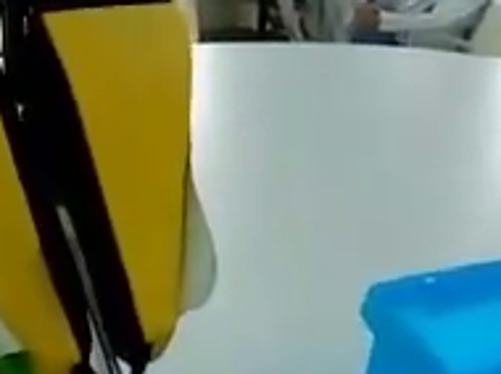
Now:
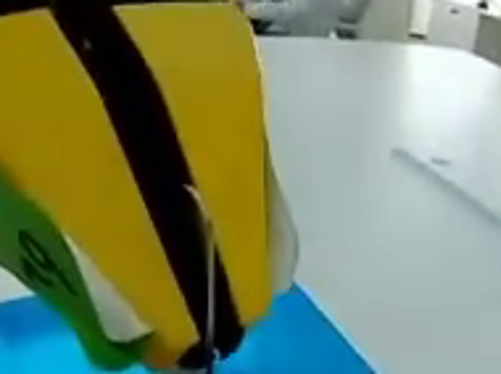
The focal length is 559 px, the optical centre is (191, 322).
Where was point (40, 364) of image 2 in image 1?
[441, 336]
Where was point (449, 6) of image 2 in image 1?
out of view
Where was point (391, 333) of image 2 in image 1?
out of view
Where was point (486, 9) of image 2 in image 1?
out of view
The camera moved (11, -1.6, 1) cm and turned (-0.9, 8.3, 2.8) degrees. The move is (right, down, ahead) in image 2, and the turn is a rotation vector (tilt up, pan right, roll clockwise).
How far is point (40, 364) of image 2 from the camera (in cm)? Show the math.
Same point in image 1: (441, 336)
Lens distortion: too large to triangulate
Depth: about 18.0 cm
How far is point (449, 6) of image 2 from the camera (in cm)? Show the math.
Same point in image 1: out of view, so can't triangulate
Depth: about 250.8 cm
